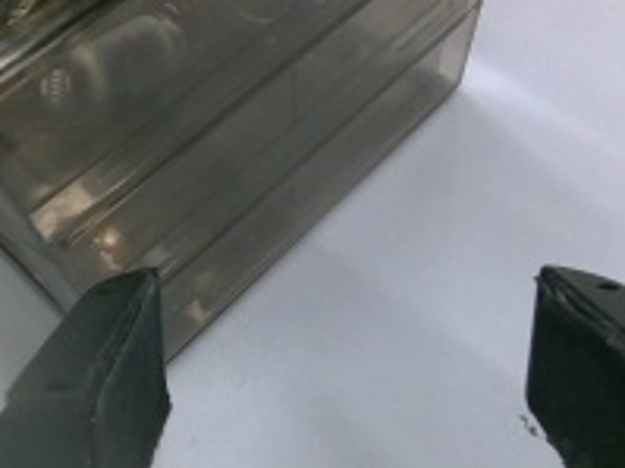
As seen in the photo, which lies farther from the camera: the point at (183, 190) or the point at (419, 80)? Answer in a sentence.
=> Between the point at (183, 190) and the point at (419, 80), the one lying at greater depth is the point at (419, 80).
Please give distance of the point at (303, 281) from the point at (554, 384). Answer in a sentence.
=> The direct distance between the point at (303, 281) and the point at (554, 384) works out to 3.6 in.
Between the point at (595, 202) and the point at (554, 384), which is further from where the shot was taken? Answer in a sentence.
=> Looking at the point at (554, 384) and the point at (595, 202), the one further back is the point at (595, 202).
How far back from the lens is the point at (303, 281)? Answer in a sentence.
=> Looking through the camera, the point at (303, 281) is about 7.2 in away.
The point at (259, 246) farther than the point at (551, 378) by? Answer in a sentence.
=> Subtracting the depth of the point at (551, 378) from that of the point at (259, 246) gives 2.7 in.
